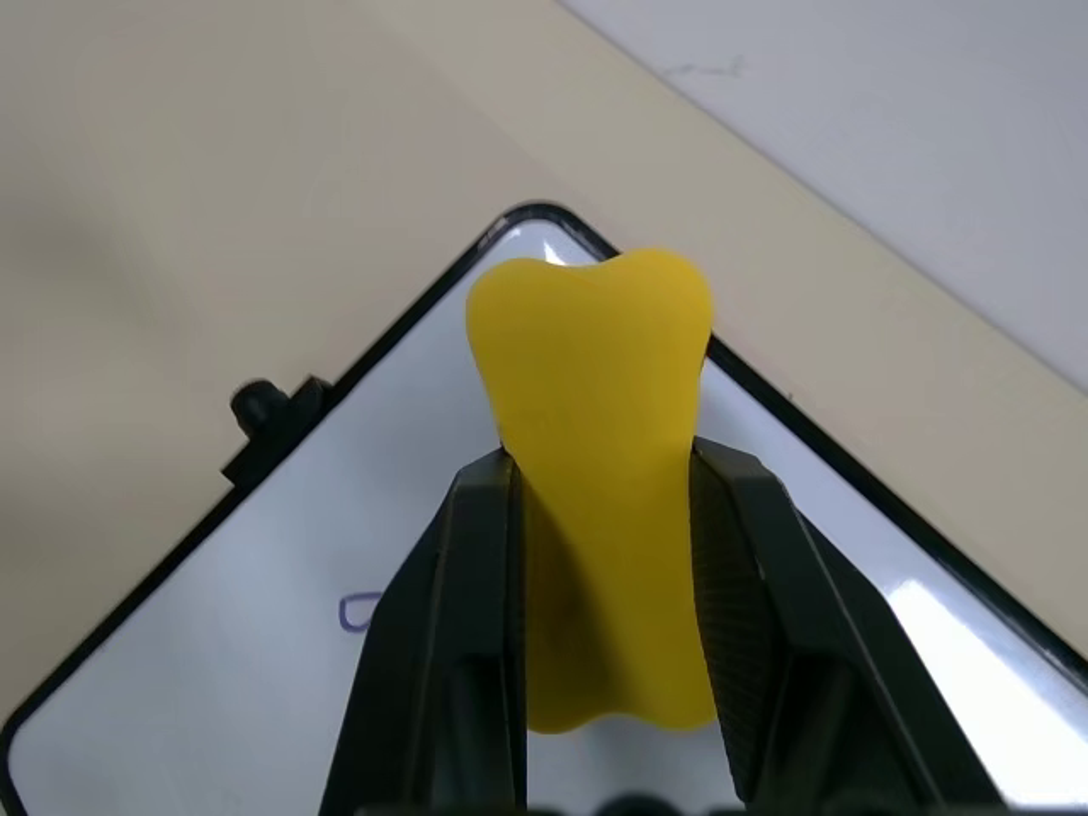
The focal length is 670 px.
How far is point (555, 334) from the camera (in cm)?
9.0
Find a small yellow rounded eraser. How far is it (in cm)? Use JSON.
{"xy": [597, 475], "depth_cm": 9.2}
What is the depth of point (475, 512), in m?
0.078
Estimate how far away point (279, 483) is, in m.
0.153
